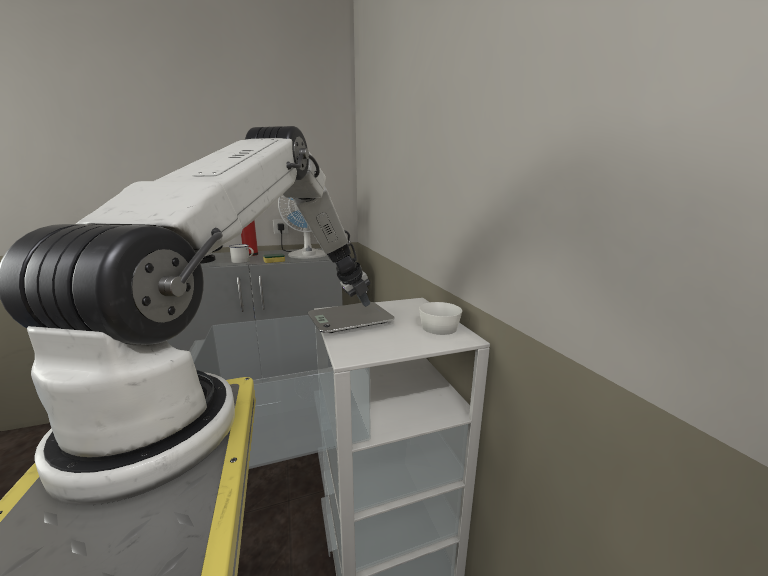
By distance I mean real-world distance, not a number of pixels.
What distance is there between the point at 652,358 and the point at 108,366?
0.602 metres

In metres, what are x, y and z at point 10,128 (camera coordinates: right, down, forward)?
(-1.671, -0.714, 1.383)

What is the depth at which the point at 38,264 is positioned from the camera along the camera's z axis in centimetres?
19.9

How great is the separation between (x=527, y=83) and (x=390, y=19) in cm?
92.6

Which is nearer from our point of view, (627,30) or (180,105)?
(627,30)

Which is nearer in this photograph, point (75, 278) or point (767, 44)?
point (75, 278)

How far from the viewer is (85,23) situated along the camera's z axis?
1370 millimetres

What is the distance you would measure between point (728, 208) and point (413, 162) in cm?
89.4

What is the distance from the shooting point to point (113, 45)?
1416mm

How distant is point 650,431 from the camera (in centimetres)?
43.9

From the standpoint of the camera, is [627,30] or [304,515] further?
[304,515]

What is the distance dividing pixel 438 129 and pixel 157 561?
102.3cm

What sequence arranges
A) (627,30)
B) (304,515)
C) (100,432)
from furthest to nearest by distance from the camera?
(304,515)
(627,30)
(100,432)

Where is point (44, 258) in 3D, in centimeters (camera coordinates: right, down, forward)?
(-22.0, -1.9, 20.0)

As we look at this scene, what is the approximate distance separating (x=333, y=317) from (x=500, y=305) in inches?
17.61

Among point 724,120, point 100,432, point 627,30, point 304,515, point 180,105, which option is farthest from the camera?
point 180,105

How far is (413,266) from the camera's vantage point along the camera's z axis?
118.9 centimetres

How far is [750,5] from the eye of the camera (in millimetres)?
316

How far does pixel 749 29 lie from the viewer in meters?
0.318

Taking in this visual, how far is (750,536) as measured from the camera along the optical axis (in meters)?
0.349

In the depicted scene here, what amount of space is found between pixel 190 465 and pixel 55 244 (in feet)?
0.606

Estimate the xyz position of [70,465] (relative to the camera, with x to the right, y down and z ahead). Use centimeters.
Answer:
(-21.9, 12.4, 21.6)

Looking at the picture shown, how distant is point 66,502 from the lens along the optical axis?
0.215 metres
